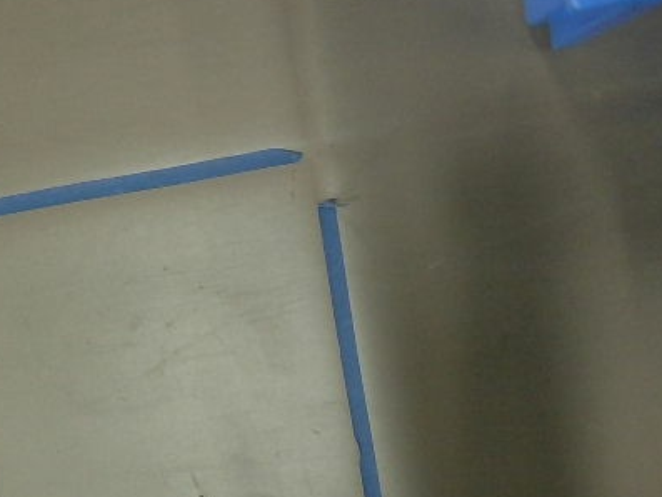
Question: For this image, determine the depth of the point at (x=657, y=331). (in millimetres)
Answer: Maybe 429 millimetres.

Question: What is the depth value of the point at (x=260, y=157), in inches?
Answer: The camera is 17.0 inches from the point at (x=260, y=157).

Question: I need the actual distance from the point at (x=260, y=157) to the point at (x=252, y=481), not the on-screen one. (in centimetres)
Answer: Roughly 19.2 centimetres in a straight line.

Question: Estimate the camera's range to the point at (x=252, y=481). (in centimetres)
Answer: Around 45.5 centimetres.

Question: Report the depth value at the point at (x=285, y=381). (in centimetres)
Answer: The camera is 44.6 centimetres from the point at (x=285, y=381).

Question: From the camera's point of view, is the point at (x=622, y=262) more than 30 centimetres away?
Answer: Yes.

